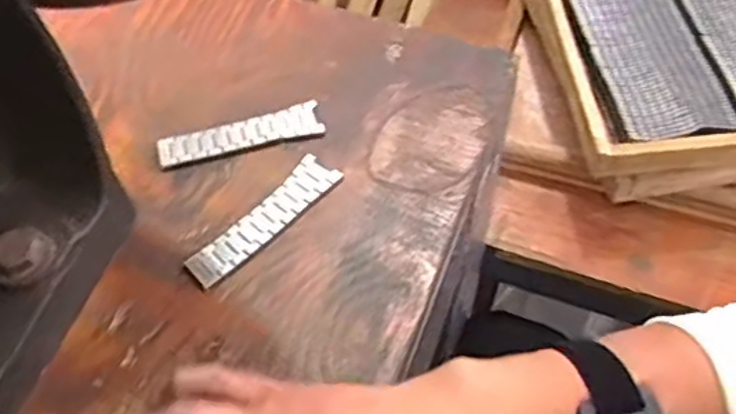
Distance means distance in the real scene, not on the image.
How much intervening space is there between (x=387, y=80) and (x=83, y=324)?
8.46 inches

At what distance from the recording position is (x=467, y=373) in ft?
1.07

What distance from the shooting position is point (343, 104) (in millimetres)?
450

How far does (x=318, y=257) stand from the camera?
15.40 inches

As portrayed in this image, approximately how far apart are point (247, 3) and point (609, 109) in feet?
0.97

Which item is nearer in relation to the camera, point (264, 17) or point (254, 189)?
point (254, 189)

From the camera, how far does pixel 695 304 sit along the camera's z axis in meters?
0.63

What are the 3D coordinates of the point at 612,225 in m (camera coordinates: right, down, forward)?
(0.202, 0.015, 0.664)

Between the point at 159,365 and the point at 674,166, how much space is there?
1.411 ft

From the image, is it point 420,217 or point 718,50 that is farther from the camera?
point 718,50

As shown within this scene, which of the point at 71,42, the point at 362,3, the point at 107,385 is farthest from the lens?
the point at 362,3

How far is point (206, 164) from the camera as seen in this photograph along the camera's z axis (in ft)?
1.40

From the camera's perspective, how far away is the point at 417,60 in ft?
1.55

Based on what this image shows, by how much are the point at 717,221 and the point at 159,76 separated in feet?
1.51

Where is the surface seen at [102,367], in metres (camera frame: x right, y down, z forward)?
(-0.123, 0.074, 0.363)

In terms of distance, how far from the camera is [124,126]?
445 millimetres

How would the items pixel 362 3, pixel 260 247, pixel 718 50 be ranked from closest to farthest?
pixel 260 247 → pixel 718 50 → pixel 362 3

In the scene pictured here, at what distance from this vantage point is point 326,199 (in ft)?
1.35

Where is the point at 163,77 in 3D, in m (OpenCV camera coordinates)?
(-0.123, -0.077, 0.464)

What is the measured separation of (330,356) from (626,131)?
34.5 cm

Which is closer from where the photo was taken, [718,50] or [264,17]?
[264,17]

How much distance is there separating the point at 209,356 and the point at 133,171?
0.12 m

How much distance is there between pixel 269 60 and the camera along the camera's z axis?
47.0cm
